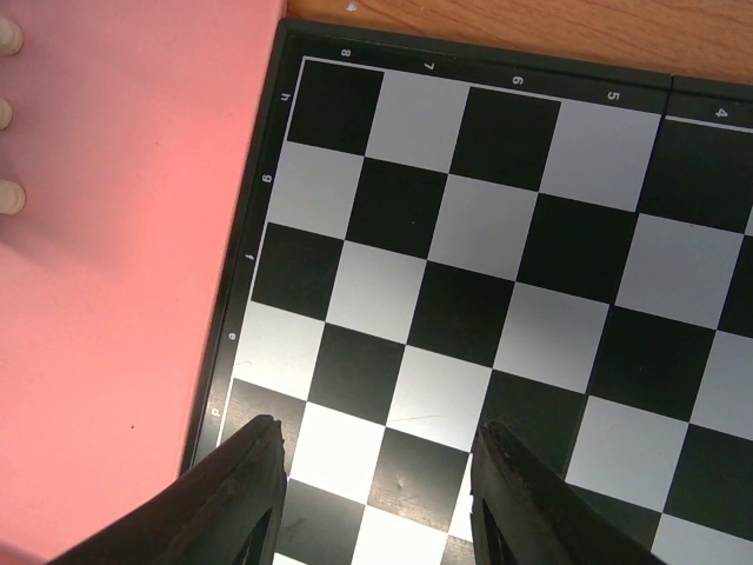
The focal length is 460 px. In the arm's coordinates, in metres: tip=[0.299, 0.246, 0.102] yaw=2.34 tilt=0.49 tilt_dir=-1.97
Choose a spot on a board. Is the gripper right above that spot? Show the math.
Board: at (482, 234)
Where the gripper would land: (424, 374)
Gap right in the image ≈ 0.020 m
Gap up in the image ≈ 0.051 m
Image right, in the arm's axes = (cos(yaw), sin(yaw)) = (cos(2.34), sin(2.34)) = (-0.696, 0.718)
Image up, in the arm's axes = (-sin(yaw), cos(yaw)) = (-0.718, -0.696)
Move = gap right · image right + gap up · image up = 0.020 · (-0.696, 0.718) + 0.051 · (-0.718, -0.696) = (-0.051, -0.021) m
Target = tip + move = (0.299, 0.246) + (-0.051, -0.021) = (0.248, 0.225) m
Distance to move = √((-0.051)² + (-0.021)²) = 0.055 m
Lined up (within 0.02 m)? 0.055 ≥ 0.02, so no
